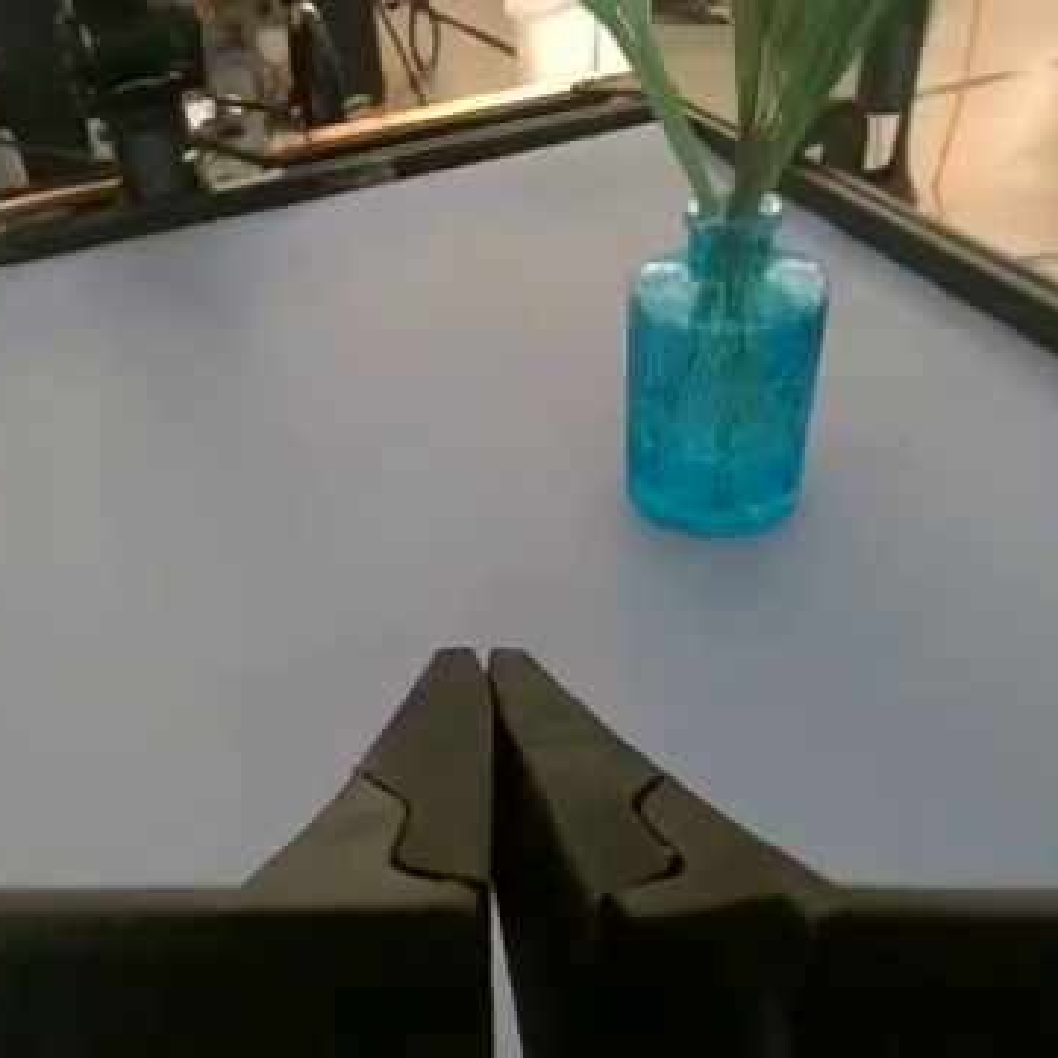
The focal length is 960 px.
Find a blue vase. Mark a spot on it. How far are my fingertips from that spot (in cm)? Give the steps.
Where the fingertips would meet: at (492, 695), depth ≈ 10.9 cm
Blue vase: at (724, 298), depth ≈ 31.5 cm
Ahead = object depth - fingertip depth = 31.5 - 10.9 = 20.6 cm
Right of the fingertips ≈ 9.7 cm
Down from the fingertips ≈ -9.6 cm
Total distance = √(ahead² + right² + down²) = √(20.6² + 9.7² + (-9.6)²) = 24.7 cm
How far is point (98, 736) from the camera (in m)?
0.315
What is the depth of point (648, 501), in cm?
36.4
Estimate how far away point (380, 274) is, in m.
0.580
